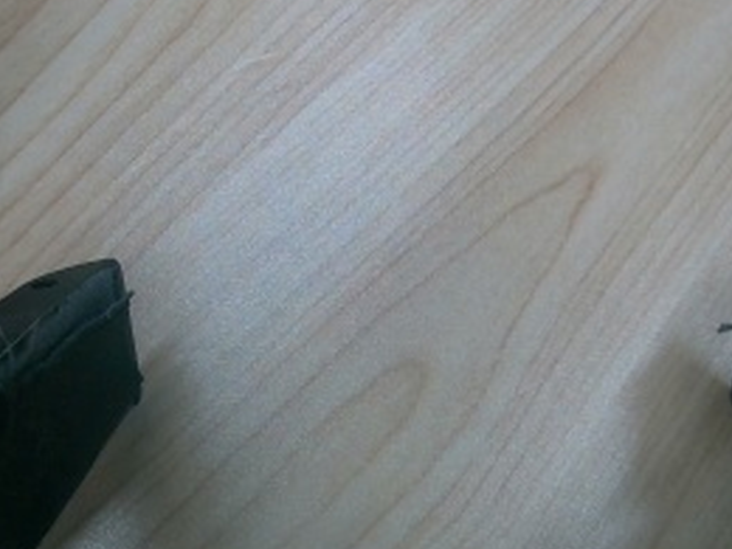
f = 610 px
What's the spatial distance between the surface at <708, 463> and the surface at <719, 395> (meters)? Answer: About 0.011 m.
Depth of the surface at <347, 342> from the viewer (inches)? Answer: About 3.9 in.
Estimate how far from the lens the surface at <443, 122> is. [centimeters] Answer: About 11.6 cm.
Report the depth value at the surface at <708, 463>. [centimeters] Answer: About 8.9 cm.
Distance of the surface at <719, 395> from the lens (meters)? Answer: About 0.094 m.
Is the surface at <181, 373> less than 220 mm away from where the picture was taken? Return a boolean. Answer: True
